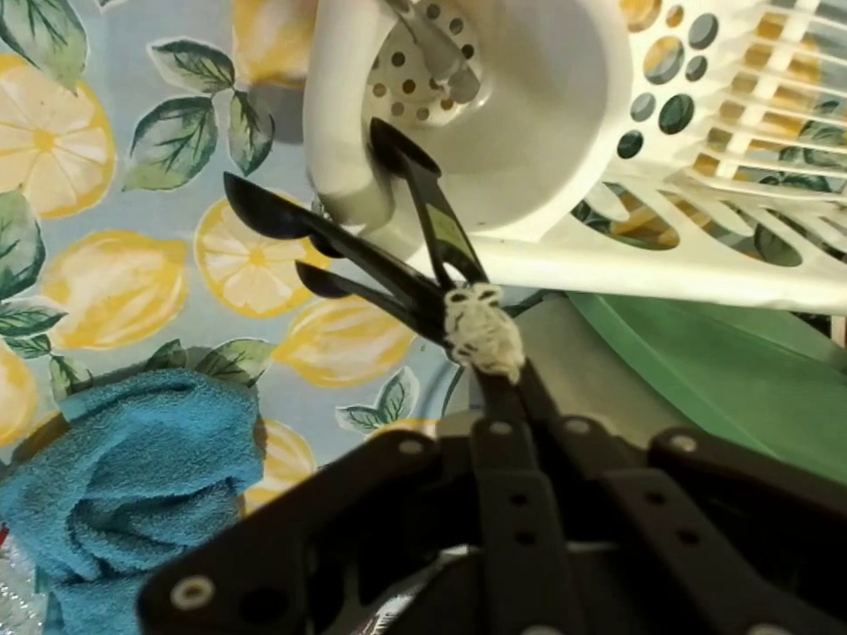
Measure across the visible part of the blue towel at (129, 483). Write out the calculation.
Actual span ≈ 16.0 cm
Endpoints: (46, 579), (219, 380)
Span in the image = sqrt((219 - 46)^2 + (579 - 380)^2) = 264 px
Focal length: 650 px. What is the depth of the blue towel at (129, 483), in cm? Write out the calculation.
Distance from the camera = focal length * actual span / span in the image = 650 * 16.0 / 264 = 39.4 cm
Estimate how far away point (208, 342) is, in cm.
38.4
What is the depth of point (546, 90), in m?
0.28
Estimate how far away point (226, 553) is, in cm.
9.3
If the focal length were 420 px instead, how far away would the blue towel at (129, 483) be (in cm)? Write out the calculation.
Distance from the camera = focal length * actual span / span in the image = 420 * 16.0 / 264 = 25.5 cm
